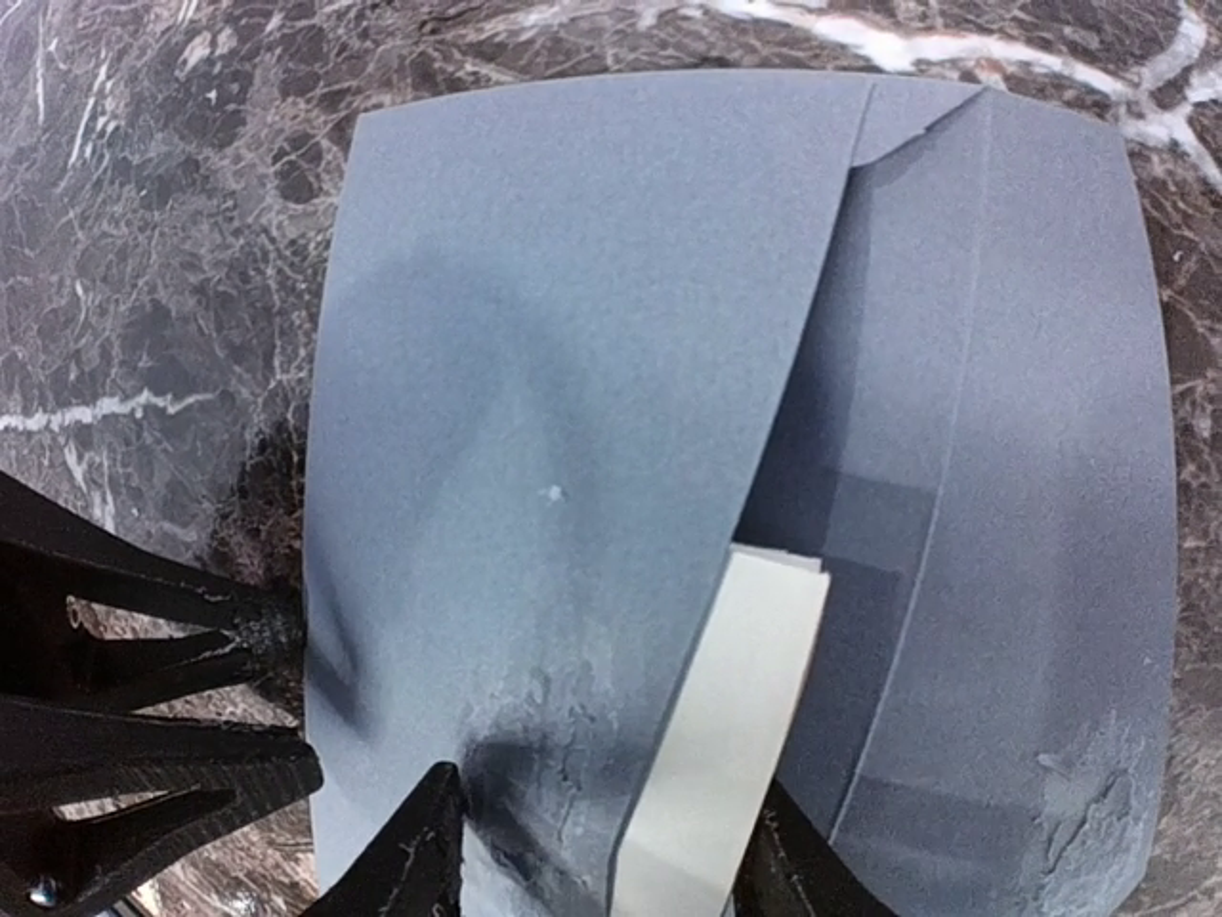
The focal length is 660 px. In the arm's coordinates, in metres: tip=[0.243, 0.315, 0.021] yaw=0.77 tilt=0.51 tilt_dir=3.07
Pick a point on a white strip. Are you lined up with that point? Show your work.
White strip: pixel (690, 830)
Spot straight below the gripper: (595, 791)
Offset right in the image ~ 0.017 m
Offset up in the image ~ 0.000 m
Image right, in the arm's axes = (cos(yaw), sin(yaw)) = (cos(0.77), sin(0.77)) = (0.718, 0.696)
Image up, in the arm's axes = (-sin(yaw), cos(yaw)) = (-0.696, 0.718)
Move = offset right * image right + offset up * image up = 0.017 * (0.718, 0.696) + 0.000 * (-0.696, 0.718) = (0.012, 0.012) m
Goal = tip + move = (0.243, 0.315) + (0.012, 0.012) = (0.255, 0.327) m
Length of the move = sqrt(0.012**2 + 0.012**2) = 0.017 m
Lined up (within 0.02 m)? 0.017 < 0.02, so yes
